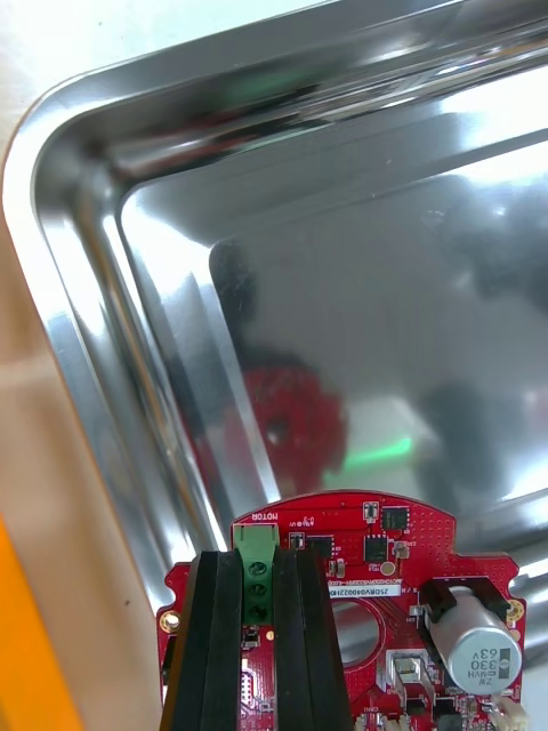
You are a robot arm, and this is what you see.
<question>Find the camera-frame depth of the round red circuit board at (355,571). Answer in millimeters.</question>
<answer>115mm</answer>
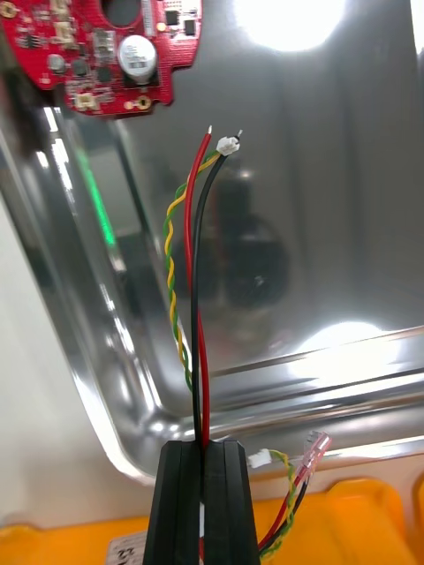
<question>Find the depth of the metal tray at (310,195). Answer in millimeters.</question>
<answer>178mm</answer>
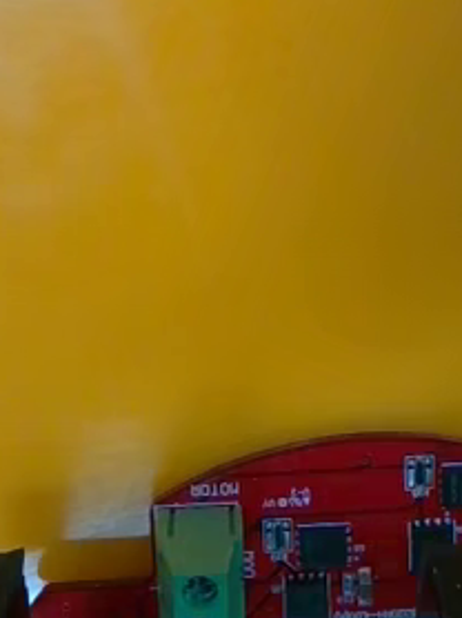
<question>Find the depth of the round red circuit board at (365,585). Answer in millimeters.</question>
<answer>114mm</answer>
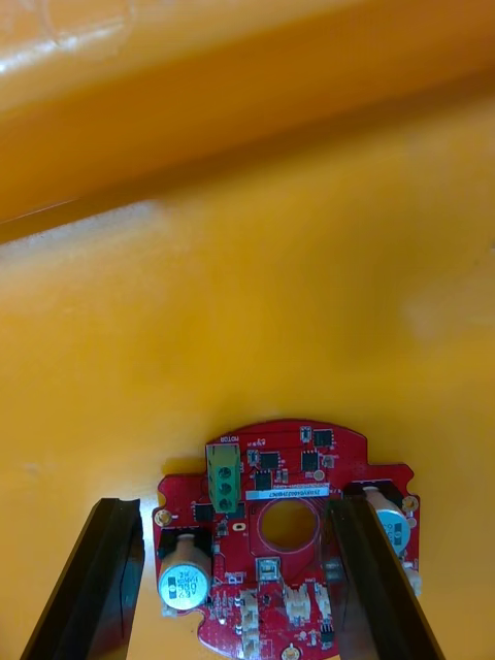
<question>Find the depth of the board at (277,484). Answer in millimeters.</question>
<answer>135mm</answer>
